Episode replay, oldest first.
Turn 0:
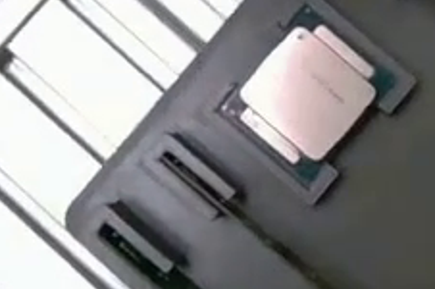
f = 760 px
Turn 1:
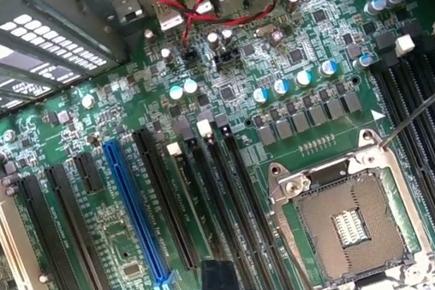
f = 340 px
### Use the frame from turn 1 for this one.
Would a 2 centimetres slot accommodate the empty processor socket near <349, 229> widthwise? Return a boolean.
false

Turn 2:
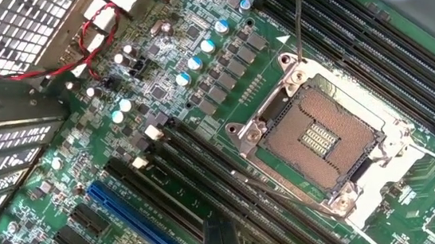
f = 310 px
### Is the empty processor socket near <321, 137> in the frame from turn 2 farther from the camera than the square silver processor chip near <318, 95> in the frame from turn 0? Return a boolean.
false

